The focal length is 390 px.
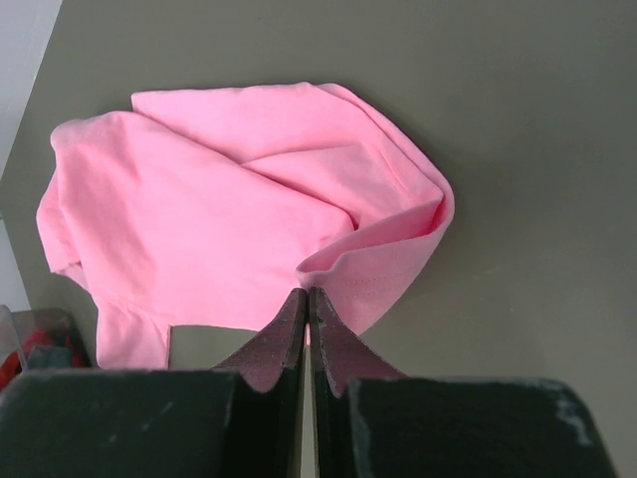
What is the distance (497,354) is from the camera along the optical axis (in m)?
0.228

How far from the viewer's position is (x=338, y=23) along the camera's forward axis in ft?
0.857

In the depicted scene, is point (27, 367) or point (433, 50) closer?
point (433, 50)

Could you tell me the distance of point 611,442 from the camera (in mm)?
199

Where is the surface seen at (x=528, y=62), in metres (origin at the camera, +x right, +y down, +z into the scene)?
(0.107, -0.092, 0.197)

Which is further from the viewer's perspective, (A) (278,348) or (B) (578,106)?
(B) (578,106)

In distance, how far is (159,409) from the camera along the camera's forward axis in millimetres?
31

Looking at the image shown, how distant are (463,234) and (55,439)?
22.7cm

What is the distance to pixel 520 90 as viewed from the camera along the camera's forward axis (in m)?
0.201

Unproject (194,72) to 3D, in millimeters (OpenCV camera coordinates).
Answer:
(-115, -158, 361)

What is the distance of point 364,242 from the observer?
18.3 centimetres

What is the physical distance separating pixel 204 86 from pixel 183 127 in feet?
0.153

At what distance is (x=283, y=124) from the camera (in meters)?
0.297

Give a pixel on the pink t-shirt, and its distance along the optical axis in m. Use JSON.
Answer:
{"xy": [219, 210], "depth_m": 0.350}

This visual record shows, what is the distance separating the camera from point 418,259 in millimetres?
191

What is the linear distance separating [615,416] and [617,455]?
21 mm

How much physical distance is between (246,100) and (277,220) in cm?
10.4

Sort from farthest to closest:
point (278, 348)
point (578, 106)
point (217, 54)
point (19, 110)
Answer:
point (19, 110) → point (217, 54) → point (578, 106) → point (278, 348)
